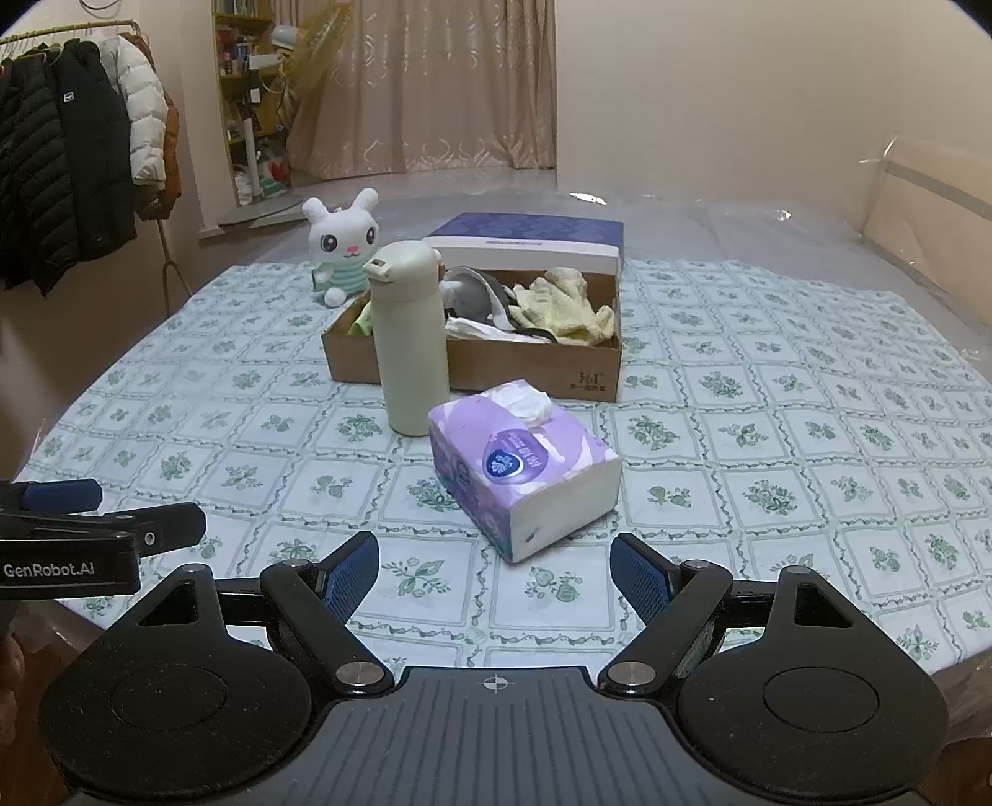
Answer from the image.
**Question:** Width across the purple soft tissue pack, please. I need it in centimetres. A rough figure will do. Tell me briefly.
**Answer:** That'd be about 12 cm.

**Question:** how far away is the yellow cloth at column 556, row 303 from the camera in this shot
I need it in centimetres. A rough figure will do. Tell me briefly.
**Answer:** Close to 55 cm.

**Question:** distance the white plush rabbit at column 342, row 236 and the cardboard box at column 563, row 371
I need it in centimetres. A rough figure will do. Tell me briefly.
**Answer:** approx 44 cm

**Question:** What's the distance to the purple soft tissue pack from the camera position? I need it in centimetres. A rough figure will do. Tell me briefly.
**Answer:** Depth: 31 cm.

